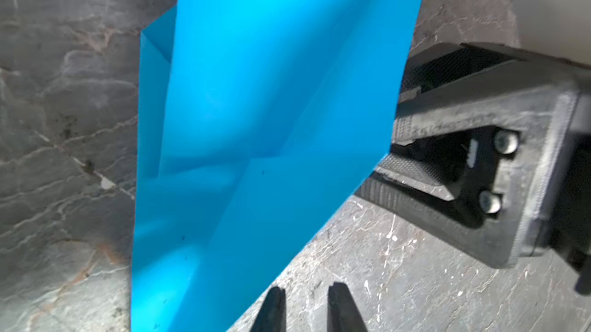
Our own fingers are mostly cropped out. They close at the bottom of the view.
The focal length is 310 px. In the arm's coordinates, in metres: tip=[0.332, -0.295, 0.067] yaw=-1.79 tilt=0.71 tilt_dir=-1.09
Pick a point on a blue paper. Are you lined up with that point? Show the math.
Blue paper: at (273, 58)
Spot straight below the gripper: (237, 247)
Offset right in the picture: about 0.003 m
Offset up in the picture: about 0.074 m
Picture right, in the arm's axes = (cos(yaw), sin(yaw)) = (cos(-1.79), sin(-1.79)) = (-0.217, -0.976)
Picture up, in the arm's axes = (-sin(yaw), cos(yaw)) = (0.976, -0.217)
Move = offset right * picture right + offset up * picture up = 0.003 * (-0.217, -0.976) + 0.074 * (0.976, -0.217) = (0.072, -0.019) m
Target = tip + move = (0.332, -0.295) + (0.072, -0.019) = (0.404, -0.314) m
Distance to move = sqrt(0.072^2 + (-0.019)^2) = 0.074 m
Lined up (within 0.02 m)? 0.074 >= 0.02, so no
